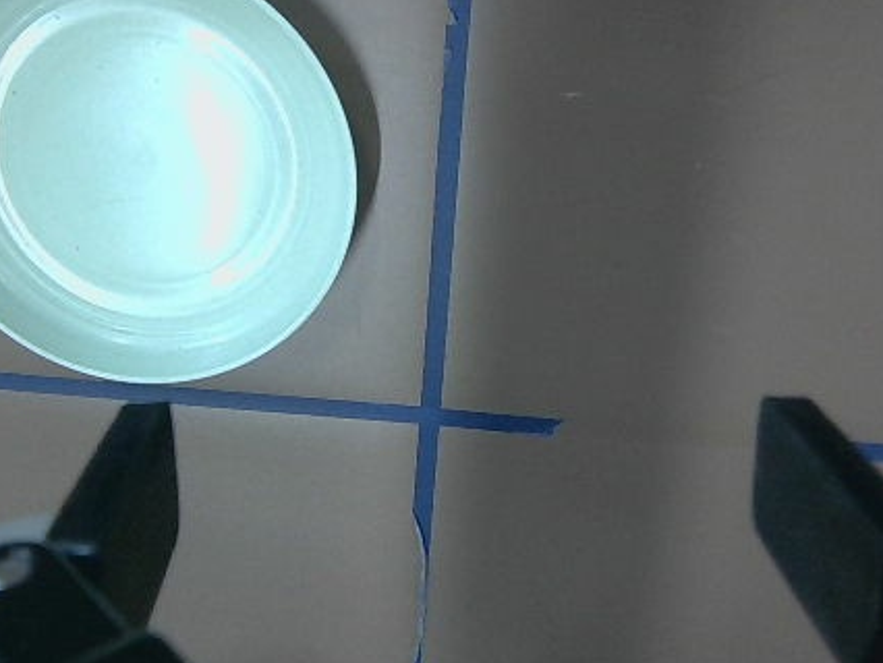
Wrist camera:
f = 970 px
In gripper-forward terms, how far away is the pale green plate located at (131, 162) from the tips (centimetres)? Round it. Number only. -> 28
